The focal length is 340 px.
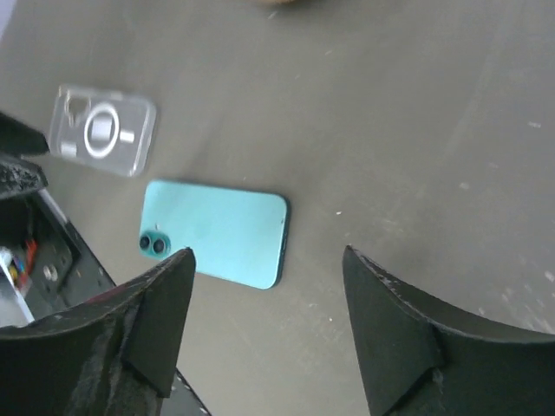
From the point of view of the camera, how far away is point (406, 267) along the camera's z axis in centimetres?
21.1

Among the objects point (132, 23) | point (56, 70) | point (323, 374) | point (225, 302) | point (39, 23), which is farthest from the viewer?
point (39, 23)

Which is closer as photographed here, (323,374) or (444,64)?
(444,64)

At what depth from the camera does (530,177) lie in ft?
0.61

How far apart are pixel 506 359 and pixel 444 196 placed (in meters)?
0.17

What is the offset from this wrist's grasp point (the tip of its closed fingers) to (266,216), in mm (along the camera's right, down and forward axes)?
(-4, -16, 105)

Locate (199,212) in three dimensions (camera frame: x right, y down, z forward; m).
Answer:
(-0.065, 0.002, 0.284)

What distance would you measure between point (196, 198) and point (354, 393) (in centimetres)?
18.8

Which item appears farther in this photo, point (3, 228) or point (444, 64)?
point (3, 228)

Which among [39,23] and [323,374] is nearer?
[323,374]

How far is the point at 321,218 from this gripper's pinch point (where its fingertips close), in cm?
9.8

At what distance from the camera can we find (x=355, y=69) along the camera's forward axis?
9.27 inches

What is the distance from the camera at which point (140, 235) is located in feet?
1.02

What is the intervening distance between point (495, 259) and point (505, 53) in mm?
119

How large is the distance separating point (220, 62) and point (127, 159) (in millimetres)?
135

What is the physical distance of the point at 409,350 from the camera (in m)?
0.08

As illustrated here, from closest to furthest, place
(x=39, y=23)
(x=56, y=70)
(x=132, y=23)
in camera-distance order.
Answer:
(x=132, y=23)
(x=56, y=70)
(x=39, y=23)

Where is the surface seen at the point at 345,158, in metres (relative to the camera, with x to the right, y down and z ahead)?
(0.047, -0.036, 0.234)

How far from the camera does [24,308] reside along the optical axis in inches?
15.47

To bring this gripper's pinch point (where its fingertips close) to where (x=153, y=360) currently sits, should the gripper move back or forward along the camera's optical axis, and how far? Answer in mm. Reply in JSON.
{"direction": "back", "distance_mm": 47}

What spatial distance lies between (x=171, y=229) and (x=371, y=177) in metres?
0.17

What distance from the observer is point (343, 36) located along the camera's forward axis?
241 millimetres

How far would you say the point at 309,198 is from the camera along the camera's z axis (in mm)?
245

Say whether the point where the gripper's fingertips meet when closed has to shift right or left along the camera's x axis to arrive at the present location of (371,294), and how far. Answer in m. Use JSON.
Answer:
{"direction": "right", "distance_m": 0.034}

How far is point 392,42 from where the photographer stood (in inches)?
8.85

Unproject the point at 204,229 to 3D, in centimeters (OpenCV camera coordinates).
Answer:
(-6.0, 1.5, 28.0)
